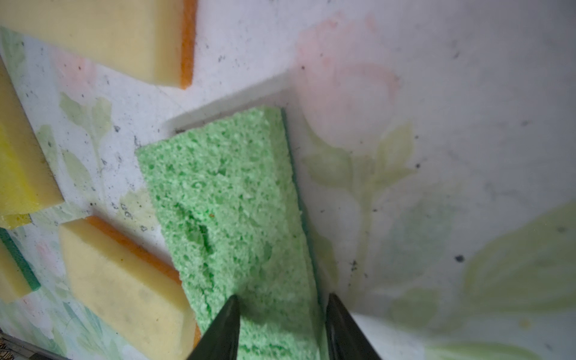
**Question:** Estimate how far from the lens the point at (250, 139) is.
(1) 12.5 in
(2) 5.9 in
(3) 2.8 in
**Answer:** 3

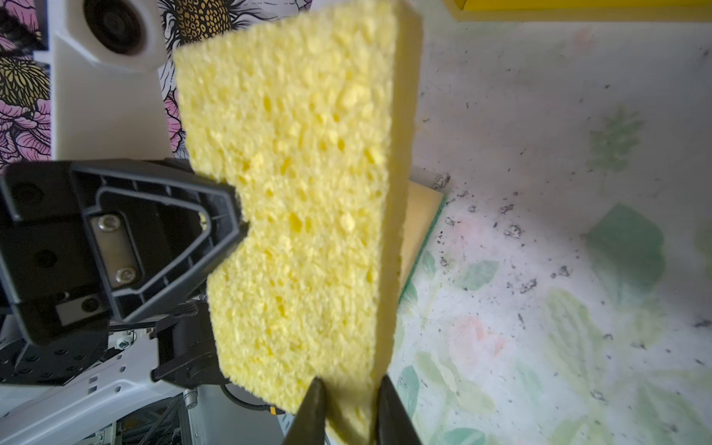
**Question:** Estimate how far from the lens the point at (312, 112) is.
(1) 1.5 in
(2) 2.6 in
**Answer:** 2

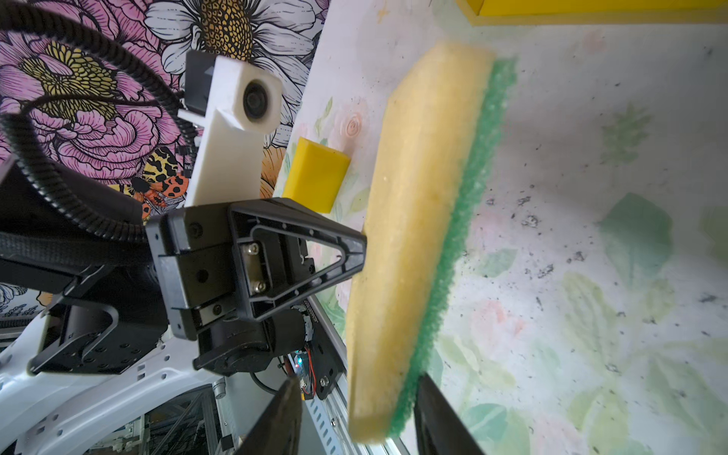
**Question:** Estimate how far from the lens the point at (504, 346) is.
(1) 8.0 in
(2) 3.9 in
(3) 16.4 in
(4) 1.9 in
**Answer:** 1

